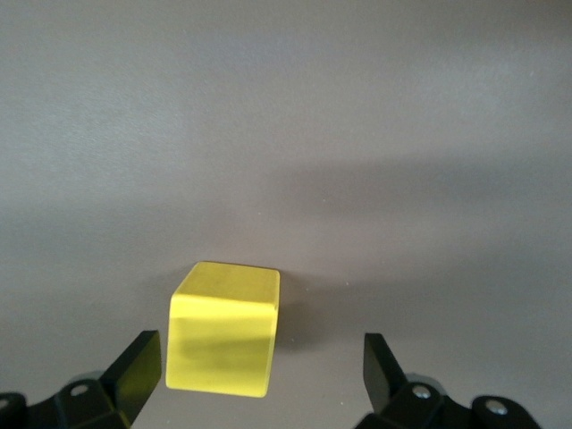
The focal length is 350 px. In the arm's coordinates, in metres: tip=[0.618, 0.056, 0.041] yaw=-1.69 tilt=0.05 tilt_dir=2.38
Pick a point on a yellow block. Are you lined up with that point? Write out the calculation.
Yellow block: at (223, 316)
Where the gripper would land: (265, 341)
Gap right in the image ≈ -0.018 m
Gap up in the image ≈ 0.014 m
Image right, in the arm's axes = (cos(yaw), sin(yaw)) = (cos(-1.69), sin(-1.69)) = (-0.119, -0.993)
Image up, in the arm's axes = (-sin(yaw), cos(yaw)) = (0.993, -0.119)
Move = gap right * image right + gap up * image up = -0.018 * (-0.119, -0.993) + 0.014 * (0.993, -0.119) = (0.016, 0.016) m
Goal = tip + move = (0.618, 0.056) + (0.016, 0.016) = (0.634, 0.072) m
Distance to move = sqrt(0.016^2 + 0.016^2) = 0.023 m
Lined up (within 0.02 m)? 0.023 >= 0.02, so no
